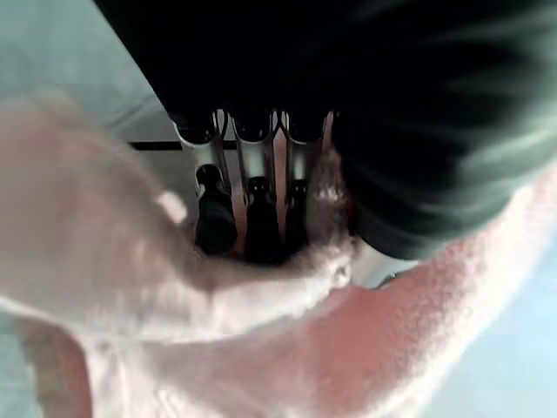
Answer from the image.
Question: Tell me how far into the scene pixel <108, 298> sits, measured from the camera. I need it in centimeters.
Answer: 15.6

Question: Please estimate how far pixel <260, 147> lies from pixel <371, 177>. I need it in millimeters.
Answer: 66

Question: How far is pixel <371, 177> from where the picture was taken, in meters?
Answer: 0.091

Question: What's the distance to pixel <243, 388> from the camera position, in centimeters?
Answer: 20.8

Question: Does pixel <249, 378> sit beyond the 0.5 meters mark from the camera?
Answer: no

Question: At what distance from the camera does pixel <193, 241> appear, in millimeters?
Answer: 165

